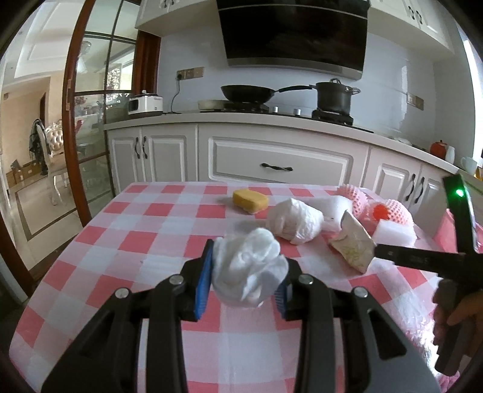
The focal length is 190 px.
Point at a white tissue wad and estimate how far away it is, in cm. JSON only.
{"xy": [292, 220], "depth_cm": 26.0}
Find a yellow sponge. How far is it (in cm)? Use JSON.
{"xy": [250, 201], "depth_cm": 36.0}
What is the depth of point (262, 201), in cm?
36.6
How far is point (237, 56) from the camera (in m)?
0.972
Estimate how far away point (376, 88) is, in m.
0.852
